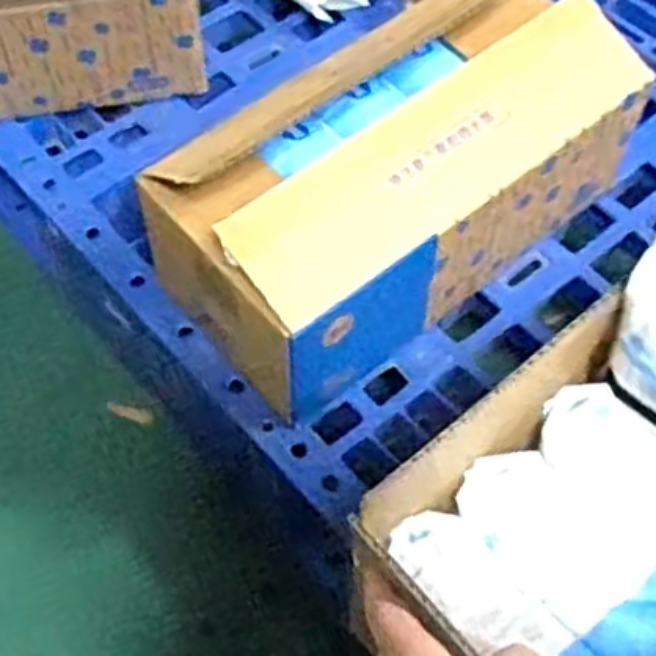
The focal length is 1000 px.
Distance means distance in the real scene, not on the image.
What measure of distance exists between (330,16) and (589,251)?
1.025ft

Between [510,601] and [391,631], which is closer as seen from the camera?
[391,631]

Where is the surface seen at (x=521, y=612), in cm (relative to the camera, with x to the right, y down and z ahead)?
(9.6, 14.2, 50.9)

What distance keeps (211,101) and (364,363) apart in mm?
290

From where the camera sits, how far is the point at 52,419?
33.81 inches

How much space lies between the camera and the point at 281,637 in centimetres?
77.9

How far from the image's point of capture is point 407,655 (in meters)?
0.411

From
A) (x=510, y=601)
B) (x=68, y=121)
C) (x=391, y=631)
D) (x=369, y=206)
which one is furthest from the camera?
(x=68, y=121)

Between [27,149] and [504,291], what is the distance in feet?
1.322

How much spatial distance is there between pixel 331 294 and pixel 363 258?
3.2 cm

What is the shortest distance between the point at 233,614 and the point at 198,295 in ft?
0.879

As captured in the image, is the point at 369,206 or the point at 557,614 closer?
the point at 557,614

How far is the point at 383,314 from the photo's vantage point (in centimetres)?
71.2

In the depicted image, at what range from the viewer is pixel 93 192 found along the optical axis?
2.569ft

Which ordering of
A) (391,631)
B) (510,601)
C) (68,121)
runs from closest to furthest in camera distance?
1. (391,631)
2. (510,601)
3. (68,121)

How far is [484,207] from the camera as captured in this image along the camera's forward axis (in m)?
0.654

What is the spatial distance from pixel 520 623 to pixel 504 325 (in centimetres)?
27.2

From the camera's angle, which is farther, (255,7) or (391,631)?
(255,7)

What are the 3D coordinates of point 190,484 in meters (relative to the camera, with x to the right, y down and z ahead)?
(-0.115, 0.129, 0.827)

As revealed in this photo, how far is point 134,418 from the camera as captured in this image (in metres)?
0.843

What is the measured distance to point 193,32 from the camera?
2.600 ft

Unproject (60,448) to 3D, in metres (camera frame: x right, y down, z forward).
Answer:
(-0.230, 0.103, 0.849)

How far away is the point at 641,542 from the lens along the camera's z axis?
546 millimetres
